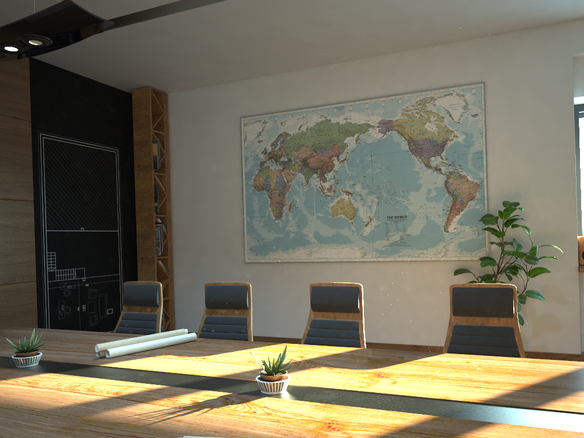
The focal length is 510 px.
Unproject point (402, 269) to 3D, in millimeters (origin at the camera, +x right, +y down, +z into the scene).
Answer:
(1368, 336, 6262)

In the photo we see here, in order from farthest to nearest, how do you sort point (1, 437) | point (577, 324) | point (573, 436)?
point (577, 324) > point (1, 437) > point (573, 436)

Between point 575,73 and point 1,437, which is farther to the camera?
point 575,73

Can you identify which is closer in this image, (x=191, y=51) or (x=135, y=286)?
(x=135, y=286)

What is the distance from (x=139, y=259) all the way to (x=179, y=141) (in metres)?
1.86

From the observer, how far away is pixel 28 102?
5884mm

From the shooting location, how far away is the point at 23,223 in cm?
578

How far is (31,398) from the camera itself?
6.98ft

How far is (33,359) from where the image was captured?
2.71 meters

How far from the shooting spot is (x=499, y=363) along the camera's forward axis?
2476 mm

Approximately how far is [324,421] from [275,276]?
5222 mm

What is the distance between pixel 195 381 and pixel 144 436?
0.65 metres

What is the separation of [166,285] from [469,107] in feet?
15.8

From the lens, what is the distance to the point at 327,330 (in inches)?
139

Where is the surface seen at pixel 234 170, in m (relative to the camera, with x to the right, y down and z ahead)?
(-0.82, -1.02, 7.21)

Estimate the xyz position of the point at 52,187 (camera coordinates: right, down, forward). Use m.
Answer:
(-2.97, -0.68, 6.28)

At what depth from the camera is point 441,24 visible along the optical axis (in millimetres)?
5455

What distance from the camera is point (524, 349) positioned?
18.7 feet

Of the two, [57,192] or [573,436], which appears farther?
[57,192]

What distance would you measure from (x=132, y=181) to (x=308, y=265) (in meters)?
3.00

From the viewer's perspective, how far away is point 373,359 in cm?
263

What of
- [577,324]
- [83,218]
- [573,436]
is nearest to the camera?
[573,436]

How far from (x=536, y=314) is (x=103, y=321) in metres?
5.52
